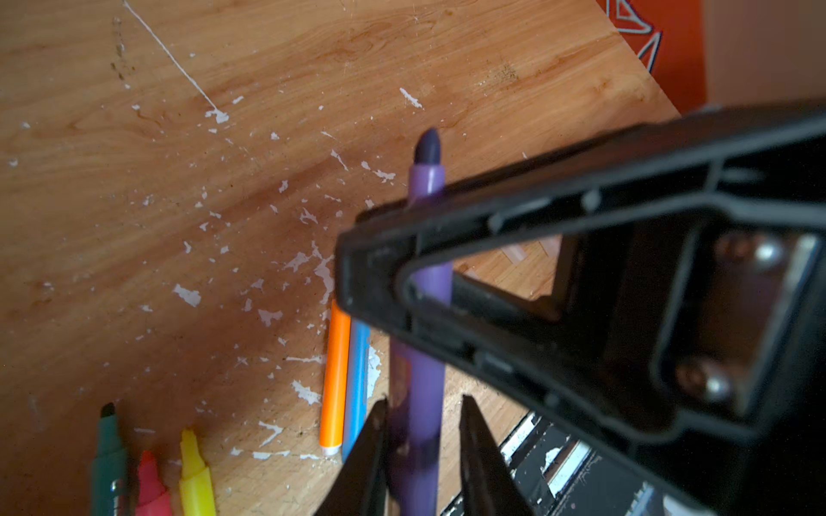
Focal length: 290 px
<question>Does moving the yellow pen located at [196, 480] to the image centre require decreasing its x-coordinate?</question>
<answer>no</answer>
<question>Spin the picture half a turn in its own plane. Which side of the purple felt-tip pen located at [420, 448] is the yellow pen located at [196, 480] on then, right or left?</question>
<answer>right</answer>
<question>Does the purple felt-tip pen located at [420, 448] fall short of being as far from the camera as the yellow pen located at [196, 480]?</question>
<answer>yes</answer>
